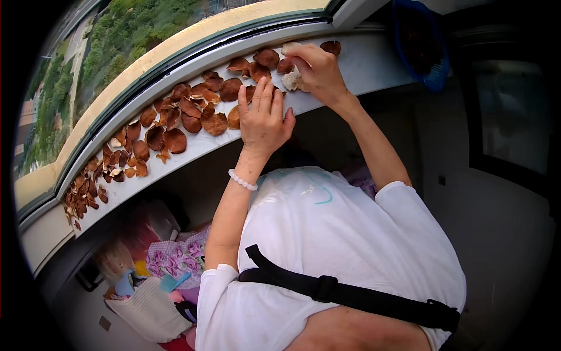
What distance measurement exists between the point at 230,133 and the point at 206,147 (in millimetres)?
54

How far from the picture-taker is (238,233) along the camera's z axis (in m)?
0.311

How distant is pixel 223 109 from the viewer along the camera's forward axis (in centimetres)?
30.8

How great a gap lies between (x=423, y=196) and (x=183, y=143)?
2.239m

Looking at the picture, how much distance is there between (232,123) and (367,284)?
0.325 meters

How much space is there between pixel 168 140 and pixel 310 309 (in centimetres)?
36.2

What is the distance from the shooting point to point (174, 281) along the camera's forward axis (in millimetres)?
740

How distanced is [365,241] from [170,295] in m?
1.198

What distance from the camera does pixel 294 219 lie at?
0.268 meters

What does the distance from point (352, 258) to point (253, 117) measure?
0.252 m

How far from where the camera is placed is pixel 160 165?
1.006ft

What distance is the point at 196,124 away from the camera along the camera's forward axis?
29.2 cm

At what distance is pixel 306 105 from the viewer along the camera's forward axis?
0.340m

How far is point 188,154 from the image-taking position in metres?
0.315

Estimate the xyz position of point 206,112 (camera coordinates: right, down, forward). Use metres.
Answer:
(-0.151, -0.116, 0.288)

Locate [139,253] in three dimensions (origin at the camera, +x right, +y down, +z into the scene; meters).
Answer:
(-0.909, 0.472, 0.725)

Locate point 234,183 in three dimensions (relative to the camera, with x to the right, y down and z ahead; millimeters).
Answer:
(-102, 14, 322)

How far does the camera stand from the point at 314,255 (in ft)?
0.635
